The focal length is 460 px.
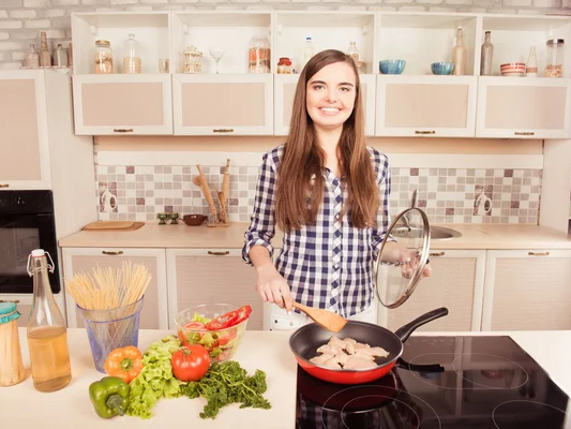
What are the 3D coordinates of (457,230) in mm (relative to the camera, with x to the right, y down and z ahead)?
(1128, 102, 3010)

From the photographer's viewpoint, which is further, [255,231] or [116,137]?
[116,137]

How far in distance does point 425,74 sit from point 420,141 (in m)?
0.43

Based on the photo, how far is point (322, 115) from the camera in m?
1.44

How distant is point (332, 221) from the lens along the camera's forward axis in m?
1.55

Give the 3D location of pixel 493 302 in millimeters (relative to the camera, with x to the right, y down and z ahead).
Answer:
(1216, 518, 2697)

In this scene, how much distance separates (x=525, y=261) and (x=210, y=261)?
5.96 ft

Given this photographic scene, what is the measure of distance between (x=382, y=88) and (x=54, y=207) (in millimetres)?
2045

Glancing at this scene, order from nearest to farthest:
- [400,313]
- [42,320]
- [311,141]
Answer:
1. [42,320]
2. [311,141]
3. [400,313]

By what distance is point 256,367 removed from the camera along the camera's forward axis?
1173 millimetres

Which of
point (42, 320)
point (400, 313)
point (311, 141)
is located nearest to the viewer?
point (42, 320)

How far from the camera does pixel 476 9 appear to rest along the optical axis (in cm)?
299

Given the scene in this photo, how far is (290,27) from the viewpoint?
299 centimetres

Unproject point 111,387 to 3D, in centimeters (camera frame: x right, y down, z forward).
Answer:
(-36, 36, 94)

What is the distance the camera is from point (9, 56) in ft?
9.96

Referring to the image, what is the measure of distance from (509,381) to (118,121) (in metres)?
2.50

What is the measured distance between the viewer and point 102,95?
2.78 metres

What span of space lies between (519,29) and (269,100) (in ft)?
5.70

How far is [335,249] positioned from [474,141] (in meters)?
2.01

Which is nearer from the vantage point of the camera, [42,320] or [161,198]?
[42,320]

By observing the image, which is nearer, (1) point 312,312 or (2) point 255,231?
(1) point 312,312

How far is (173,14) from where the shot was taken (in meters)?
2.74

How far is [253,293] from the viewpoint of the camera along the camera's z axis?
2.69 meters
